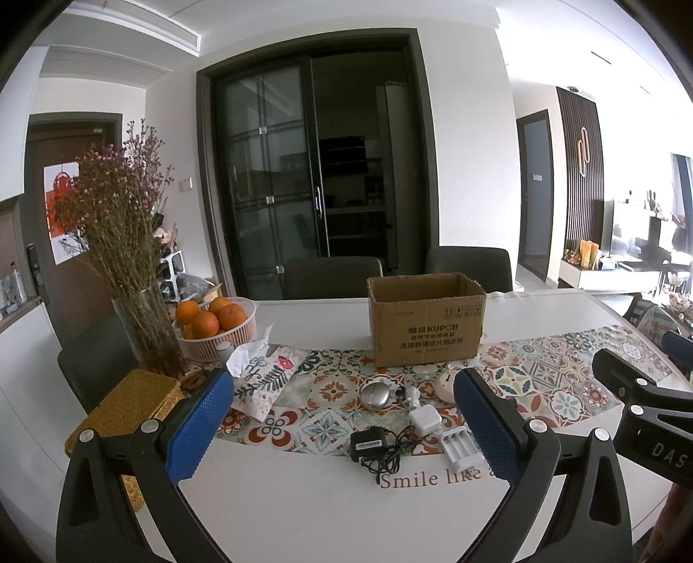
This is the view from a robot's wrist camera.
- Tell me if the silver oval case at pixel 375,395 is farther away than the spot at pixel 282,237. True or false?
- False.
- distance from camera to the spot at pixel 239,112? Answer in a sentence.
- Looking through the camera, the spot at pixel 239,112 is about 1.46 meters away.
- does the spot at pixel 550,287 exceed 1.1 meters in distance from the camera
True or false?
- True.
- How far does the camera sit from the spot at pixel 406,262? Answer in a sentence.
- The camera sees the spot at pixel 406,262 at a depth of 1.88 meters.
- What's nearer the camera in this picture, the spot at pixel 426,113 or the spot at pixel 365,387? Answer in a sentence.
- Out of the spot at pixel 426,113 and the spot at pixel 365,387, closest to the camera is the spot at pixel 365,387.
